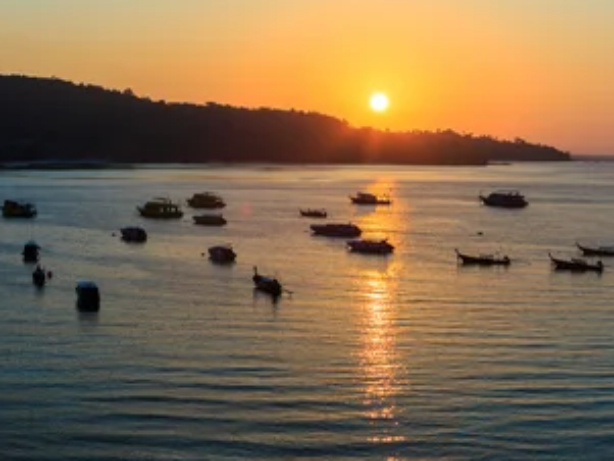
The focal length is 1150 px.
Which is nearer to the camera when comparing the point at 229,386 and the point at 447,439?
the point at 447,439

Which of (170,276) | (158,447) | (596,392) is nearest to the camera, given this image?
(158,447)

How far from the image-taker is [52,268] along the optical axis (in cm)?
7416

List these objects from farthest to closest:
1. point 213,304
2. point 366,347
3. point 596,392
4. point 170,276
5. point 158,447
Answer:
point 170,276 → point 213,304 → point 366,347 → point 596,392 → point 158,447

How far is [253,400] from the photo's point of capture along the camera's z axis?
118 ft

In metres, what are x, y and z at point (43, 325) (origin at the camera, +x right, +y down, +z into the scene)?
(-11.45, 4.12, 50.30)

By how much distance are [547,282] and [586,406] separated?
1395 inches

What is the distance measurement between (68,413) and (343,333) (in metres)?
18.1

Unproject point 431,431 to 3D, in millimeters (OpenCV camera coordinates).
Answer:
(3529, 5687, 32916)

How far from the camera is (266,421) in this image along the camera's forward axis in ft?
110

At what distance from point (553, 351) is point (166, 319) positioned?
58.1ft

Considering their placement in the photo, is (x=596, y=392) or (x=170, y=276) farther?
(x=170, y=276)

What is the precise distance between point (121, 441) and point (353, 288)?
36.1 m

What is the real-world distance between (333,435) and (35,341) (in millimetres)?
18075

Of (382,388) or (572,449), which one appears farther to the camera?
(382,388)

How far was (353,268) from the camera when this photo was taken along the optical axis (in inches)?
3051

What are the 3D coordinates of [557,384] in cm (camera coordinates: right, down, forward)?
(839, 514, 3869)

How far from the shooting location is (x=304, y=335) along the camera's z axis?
49227 millimetres

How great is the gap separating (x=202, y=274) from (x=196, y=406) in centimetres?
3781

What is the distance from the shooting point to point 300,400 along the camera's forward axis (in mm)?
36254

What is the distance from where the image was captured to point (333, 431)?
107 ft

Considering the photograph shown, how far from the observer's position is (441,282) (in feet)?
228

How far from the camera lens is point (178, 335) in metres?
47.8
